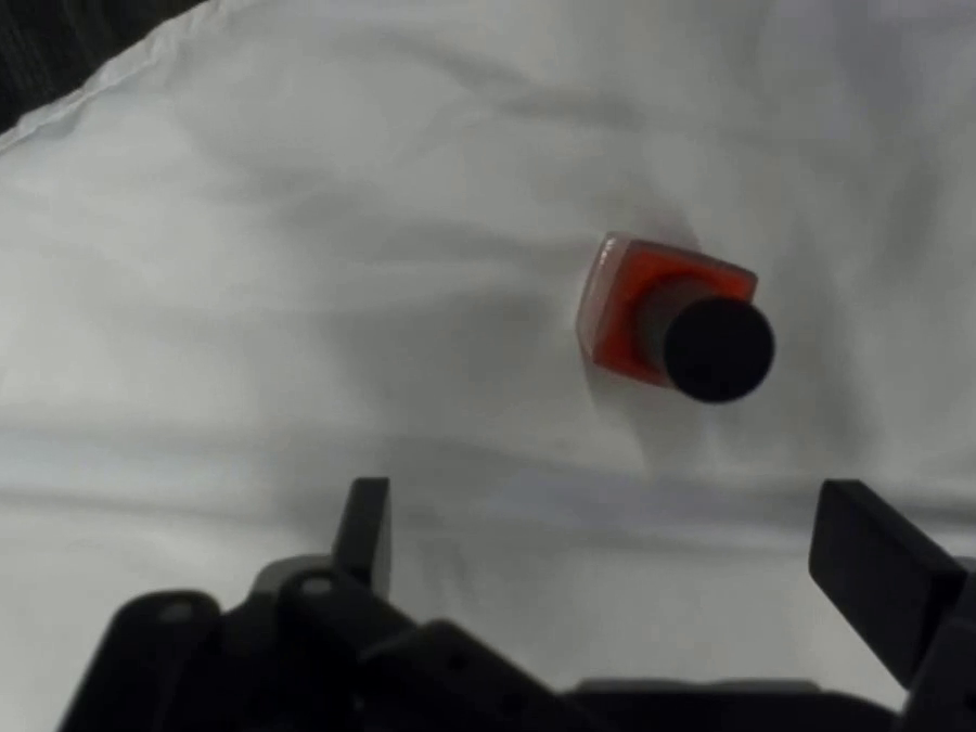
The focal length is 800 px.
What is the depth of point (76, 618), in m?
0.235
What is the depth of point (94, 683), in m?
0.094
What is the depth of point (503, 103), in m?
0.189
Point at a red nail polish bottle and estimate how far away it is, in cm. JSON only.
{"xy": [675, 329], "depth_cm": 12.5}
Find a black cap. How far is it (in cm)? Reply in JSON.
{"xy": [718, 337], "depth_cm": 12.3}
